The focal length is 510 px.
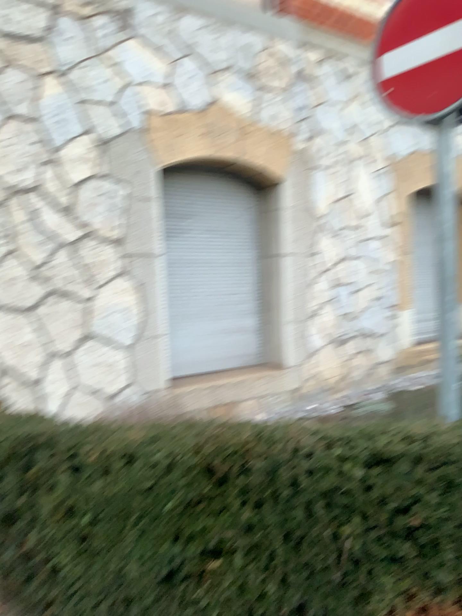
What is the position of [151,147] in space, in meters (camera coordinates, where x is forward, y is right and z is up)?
(4.22, -0.65, 1.28)

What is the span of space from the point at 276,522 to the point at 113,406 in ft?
8.47

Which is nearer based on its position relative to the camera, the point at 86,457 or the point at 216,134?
the point at 86,457

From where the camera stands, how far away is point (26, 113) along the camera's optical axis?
3557 millimetres

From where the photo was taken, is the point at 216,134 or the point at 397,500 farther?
the point at 216,134

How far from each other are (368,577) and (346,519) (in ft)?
0.68

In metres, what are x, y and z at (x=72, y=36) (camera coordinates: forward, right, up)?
(3.75, -1.16, 1.96)

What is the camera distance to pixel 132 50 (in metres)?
4.05

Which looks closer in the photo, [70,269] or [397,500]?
[397,500]

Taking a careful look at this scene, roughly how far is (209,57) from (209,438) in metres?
3.76

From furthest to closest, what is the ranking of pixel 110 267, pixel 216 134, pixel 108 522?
pixel 216 134
pixel 110 267
pixel 108 522

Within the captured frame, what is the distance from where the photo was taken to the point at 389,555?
168cm

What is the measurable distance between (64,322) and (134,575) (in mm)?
2399

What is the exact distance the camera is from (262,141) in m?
4.90

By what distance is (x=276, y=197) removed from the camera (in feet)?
16.4

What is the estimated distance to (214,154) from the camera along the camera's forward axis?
4.55m

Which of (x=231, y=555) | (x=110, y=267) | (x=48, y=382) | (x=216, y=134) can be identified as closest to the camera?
(x=231, y=555)

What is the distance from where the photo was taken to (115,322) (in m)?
3.96

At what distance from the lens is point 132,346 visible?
165 inches

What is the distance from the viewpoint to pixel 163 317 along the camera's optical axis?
4.66m

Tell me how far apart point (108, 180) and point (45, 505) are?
9.00ft

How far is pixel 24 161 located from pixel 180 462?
2.70m

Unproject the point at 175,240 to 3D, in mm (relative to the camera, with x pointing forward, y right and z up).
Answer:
(4723, -504, 563)
